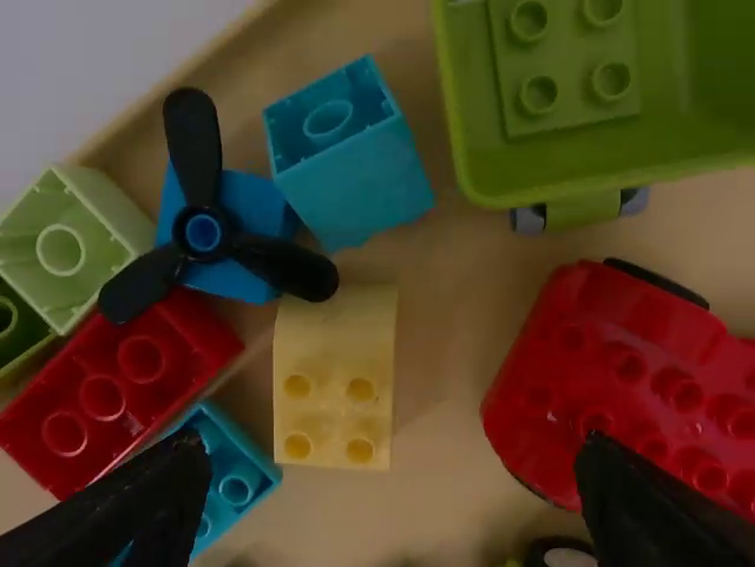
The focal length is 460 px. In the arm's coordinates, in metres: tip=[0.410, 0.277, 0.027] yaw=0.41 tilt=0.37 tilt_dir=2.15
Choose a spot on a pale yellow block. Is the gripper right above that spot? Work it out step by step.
Pale yellow block: pixel (334, 378)
Going straight down, the gripper lands at: (395, 413)
Gap right in the picture: about -0.016 m
Gap up in the picture: about 0.009 m
Picture right, in the arm's axes = (cos(yaw), sin(yaw)) = (cos(0.41), sin(0.41)) = (0.917, 0.399)
Picture up, in the arm's axes = (-sin(yaw), cos(yaw)) = (-0.399, 0.917)
Move = gap right * picture right + gap up * picture up = -0.016 * (0.917, 0.399) + 0.009 * (-0.399, 0.917) = (-0.018, 0.002) m
Target = tip + move = (0.410, 0.277) + (-0.018, 0.002) = (0.392, 0.279) m
Distance to move = sqrt((-0.018)^2 + 0.002^2) = 0.018 m
Lined up (within 0.02 m)? 0.018 < 0.02, so yes
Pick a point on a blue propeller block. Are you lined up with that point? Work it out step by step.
Blue propeller block: pixel (203, 232)
Going straight down, the gripper lands at: (395, 413)
Gap right in the picture: about -0.045 m
Gap up in the picture: about 0.047 m
Picture right, in the arm's axes = (cos(yaw), sin(yaw)) = (cos(0.41), sin(0.41)) = (0.917, 0.399)
Picture up, in the arm's axes = (-sin(yaw), cos(yaw)) = (-0.399, 0.917)
Move = gap right * picture right + gap up * picture up = -0.045 * (0.917, 0.399) + 0.047 * (-0.399, 0.917) = (-0.060, 0.025) m
Target = tip + move = (0.410, 0.277) + (-0.060, 0.025) = (0.350, 0.302) m
Distance to move = sqrt((-0.060)^2 + 0.025^2) = 0.065 m
Lined up (within 0.02 m)? 0.065 >= 0.02, so no
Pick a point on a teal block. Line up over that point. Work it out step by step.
Teal block: pixel (352, 160)
Going straight down, the gripper lands at: (395, 413)
Gap right in the picture: about -0.009 m
Gap up in the picture: about 0.063 m
Picture right, in the arm's axes = (cos(yaw), sin(yaw)) = (cos(0.41), sin(0.41)) = (0.917, 0.399)
Picture up, in the arm's axes = (-sin(yaw), cos(yaw)) = (-0.399, 0.917)
Move = gap right * picture right + gap up * picture up = -0.009 * (0.917, 0.399) + 0.063 * (-0.399, 0.917) = (-0.033, 0.054) m
Target = tip + move = (0.410, 0.277) + (-0.033, 0.054) = (0.377, 0.331) m
Distance to move = sqrt((-0.033)^2 + 0.054^2) = 0.063 m
Lined up already (within 0.02 m)? 0.063 >= 0.02, so no
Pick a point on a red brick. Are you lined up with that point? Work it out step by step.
Red brick: pixel (111, 396)
Going straight down, the gripper lands at: (395, 413)
Gap right in the picture: about -0.078 m
Gap up in the picture: about 0.002 m
Picture right, in the arm's axes = (cos(yaw), sin(yaw)) = (cos(0.41), sin(0.41)) = (0.917, 0.399)
Picture up, in the arm's axes = (-sin(yaw), cos(yaw)) = (-0.399, 0.917)
Move = gap right * picture right + gap up * picture up = -0.078 * (0.917, 0.399) + 0.002 * (-0.399, 0.917) = (-0.072, -0.029) m
Target = tip + move = (0.410, 0.277) + (-0.072, -0.029) = (0.338, 0.248) m
Distance to move = sqrt((-0.072)^2 + (-0.029)^2) = 0.078 m
Lined up (within 0.02 m)? 0.078 >= 0.02, so no
